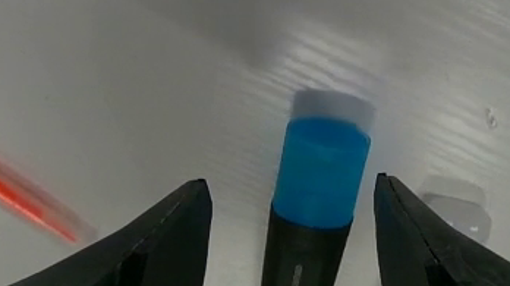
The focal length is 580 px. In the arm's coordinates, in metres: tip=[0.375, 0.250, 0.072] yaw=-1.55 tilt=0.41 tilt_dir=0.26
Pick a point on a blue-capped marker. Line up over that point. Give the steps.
Blue-capped marker: at (324, 159)
Going straight down, the gripper lands at: (304, 134)
Gap right in the picture ~ 0.007 m
Gap up in the picture ~ -0.006 m
Picture right, in the arm's axes = (cos(yaw), sin(yaw)) = (cos(-1.55), sin(-1.55)) = (0.021, -1.000)
Picture up, in the arm's axes = (-sin(yaw), cos(yaw)) = (1.000, 0.021)
Move = gap right * picture right + gap up * picture up = 0.007 * (0.021, -1.000) + (-0.006) * (1.000, 0.021) = (-0.006, -0.007) m
Goal = tip + move = (0.375, 0.250) + (-0.006, -0.007) = (0.369, 0.243) m
Distance to move = sqrt((-0.006)**2 + (-0.007)**2) = 0.009 m
Lined up before the move (within 0.02 m)? 0.009 < 0.02, so yes
